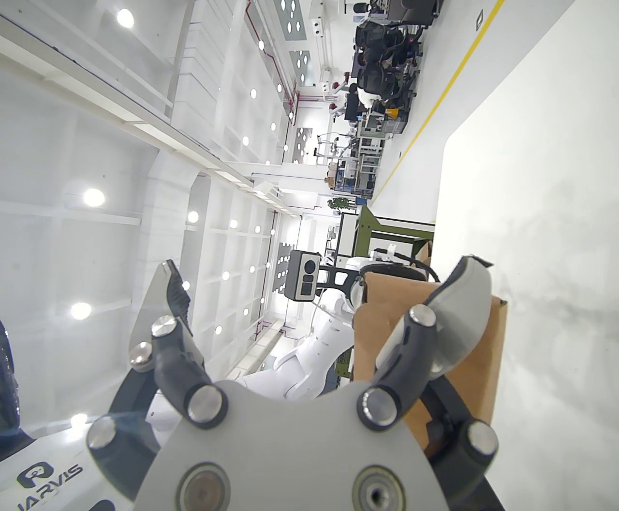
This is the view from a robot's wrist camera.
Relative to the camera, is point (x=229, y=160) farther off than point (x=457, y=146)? yep
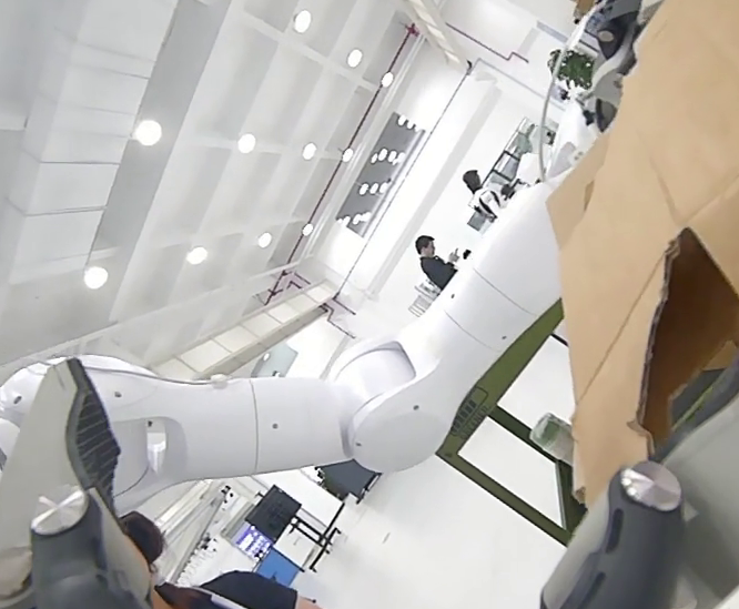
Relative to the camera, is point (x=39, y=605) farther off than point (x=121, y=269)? nope
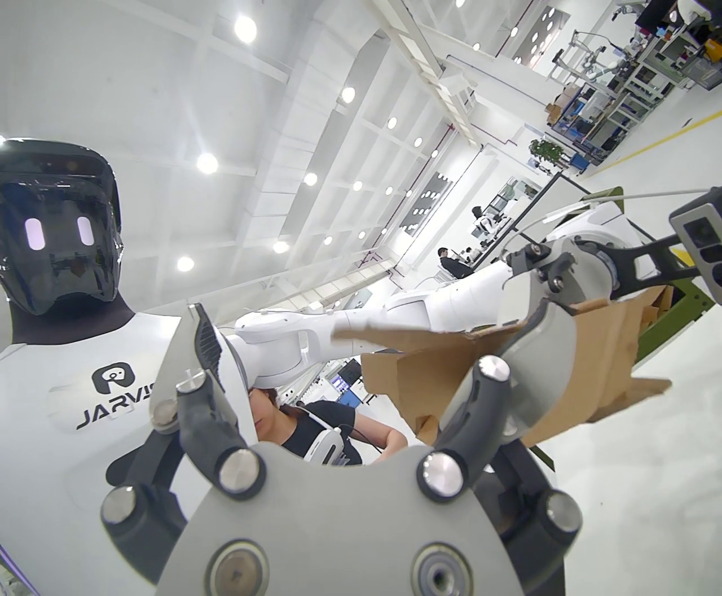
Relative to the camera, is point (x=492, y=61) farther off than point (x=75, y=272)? yep
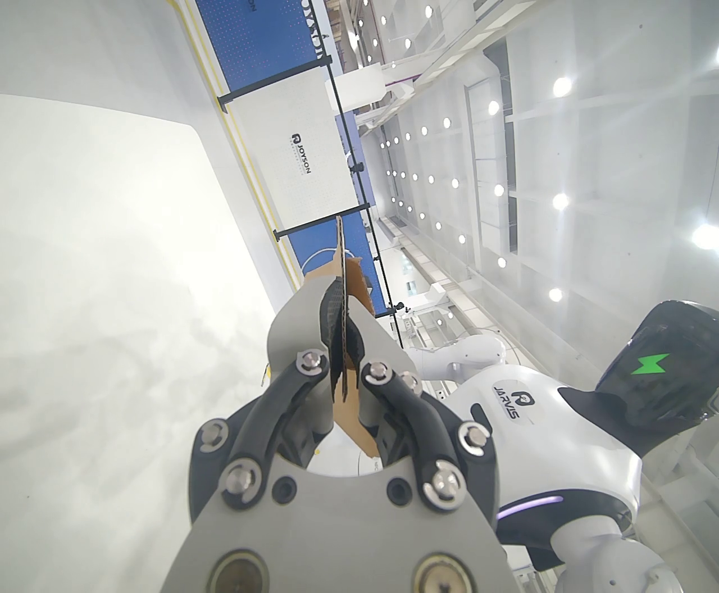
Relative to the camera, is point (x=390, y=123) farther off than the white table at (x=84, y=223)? yep
